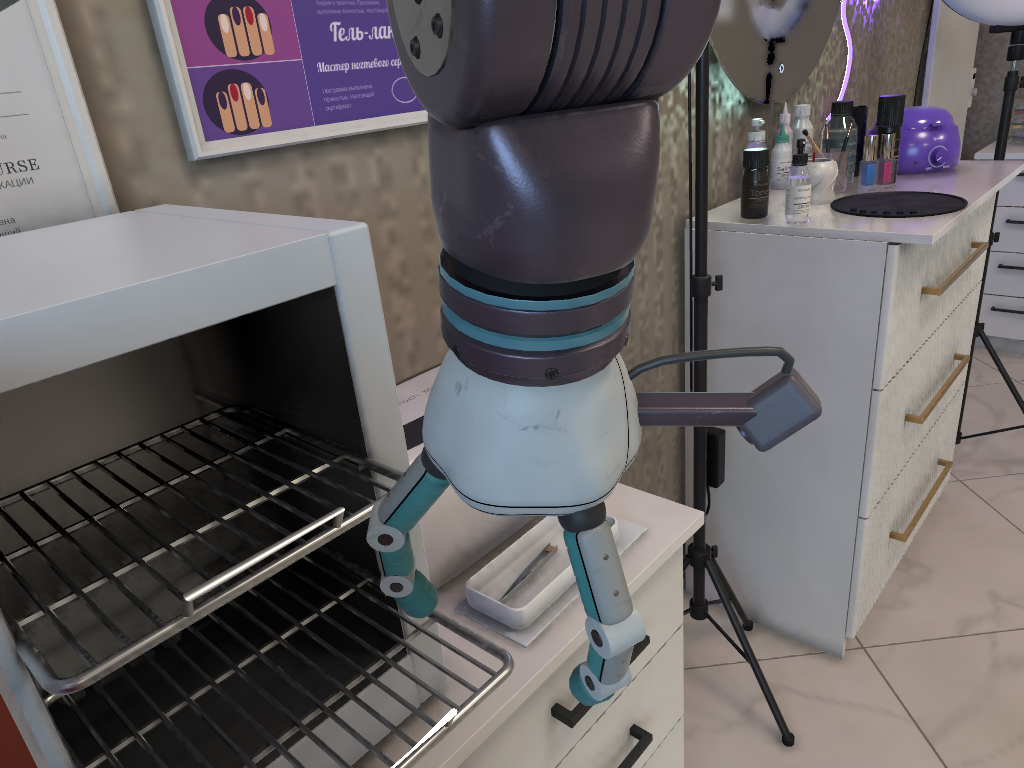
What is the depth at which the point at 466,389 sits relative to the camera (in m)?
0.225

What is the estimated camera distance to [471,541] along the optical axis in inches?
32.06

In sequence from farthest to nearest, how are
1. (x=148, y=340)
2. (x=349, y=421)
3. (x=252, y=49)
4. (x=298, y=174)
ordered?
(x=298, y=174) → (x=252, y=49) → (x=349, y=421) → (x=148, y=340)

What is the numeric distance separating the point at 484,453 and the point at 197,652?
0.556 m

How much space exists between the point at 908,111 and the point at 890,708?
51.73 inches

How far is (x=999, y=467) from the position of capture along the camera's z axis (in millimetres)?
2242

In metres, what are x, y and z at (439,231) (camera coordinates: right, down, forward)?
(-0.021, -0.043, 0.206)

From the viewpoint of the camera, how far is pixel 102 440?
2.203 feet

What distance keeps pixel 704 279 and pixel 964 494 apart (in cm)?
141.1

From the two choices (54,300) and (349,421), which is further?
(349,421)

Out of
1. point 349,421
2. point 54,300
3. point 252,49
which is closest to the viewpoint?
point 54,300

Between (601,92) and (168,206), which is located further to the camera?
(168,206)

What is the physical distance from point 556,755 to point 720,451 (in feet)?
2.499

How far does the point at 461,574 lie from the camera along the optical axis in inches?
32.87

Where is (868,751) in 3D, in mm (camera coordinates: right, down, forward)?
(686, 707, 1401)

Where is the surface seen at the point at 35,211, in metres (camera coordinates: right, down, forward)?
(-0.423, -0.153, 0.647)

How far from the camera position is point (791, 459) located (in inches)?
59.69

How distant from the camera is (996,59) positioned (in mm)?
2969

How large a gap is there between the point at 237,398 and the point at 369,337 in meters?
0.216

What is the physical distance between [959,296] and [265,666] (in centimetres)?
171.1

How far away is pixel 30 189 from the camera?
2.102 ft

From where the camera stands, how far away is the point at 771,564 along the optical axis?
5.402ft
